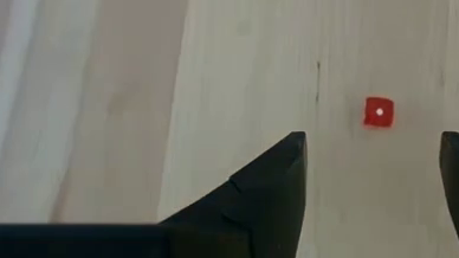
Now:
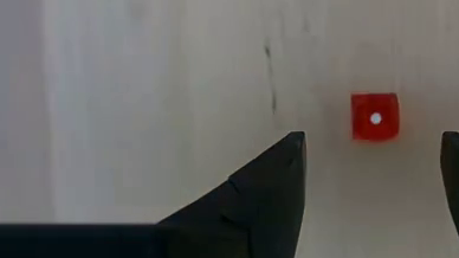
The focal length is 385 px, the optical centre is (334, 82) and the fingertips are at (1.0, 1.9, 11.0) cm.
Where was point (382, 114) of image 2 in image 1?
[383, 110]
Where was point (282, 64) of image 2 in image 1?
[326, 73]
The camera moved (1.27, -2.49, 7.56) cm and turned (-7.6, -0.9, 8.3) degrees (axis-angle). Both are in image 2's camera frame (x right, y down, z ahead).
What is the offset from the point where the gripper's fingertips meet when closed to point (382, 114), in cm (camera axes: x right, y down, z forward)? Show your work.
Same point in image 1: (383, 110)
Lens distortion: small
With the camera's turn undone = (383, 110) rotated by (7.6, 0.9, -8.3) degrees = (389, 51)
Shift in y = 51 − 114 = -63 px
Pixels from centre = 51 − 82 = -31 px
Depth = (focal length × move down − pixels from centre × move ahead) / shift = (385 × (-2.49) − (-31) × 7.56) / (-63) = (-958.65 − (-234.36)) / (-63) = -724.29 / (-63) = 11.5 cm
Right of the camera = (x − centre x) × depth / focal length = (382 − 334) × 11.5 / 385 = 1.4 cm
Down from the camera = (y − centre y) × depth / focal length = (114 − 82) × 11.5 / 385 = 1.0 cm
From the fingertips = (right, down, depth) − fingertips = (1.4, 1.0, 11.5) − (1.0, 1.9, 11.0) = (0.4, -0.9, 0.5) cm
Between the fingers? maybe
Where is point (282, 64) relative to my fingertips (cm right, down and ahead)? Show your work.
Same point in image 1: (326, 73)
Lens distortion: small
With the camera's turn undone = (326, 73) rotated by (7.6, 0.9, -8.3) degrees = (327, 22)
Shift in x = 327 − 282 = 45 px
Pixels from centre = 327 − 334 = -7 px
Depth = (focal length × move right − pixels from centre × move ahead) / shift = (385 × 1.27 − (-7) × 7.56) / 45 = (488.95 − (-52.92)) / 45 = 541.87 / 45 = 12.0 cm
Right of the camera = (x − centre x) × depth / focal length = (282 − 334) × 12.0 / 385 = -1.6 cm
Down from the camera = (y − centre y) × depth / focal length = (64 − 82) × 12.0 / 385 = -0.6 cm
From the fingertips = (right, down, depth) − fingertips = (-1.6, -0.6, 12.0) − (1.0, 1.9, 11.0) = (-2.6, -2.5, 1.0) cm
Between the fingers? no
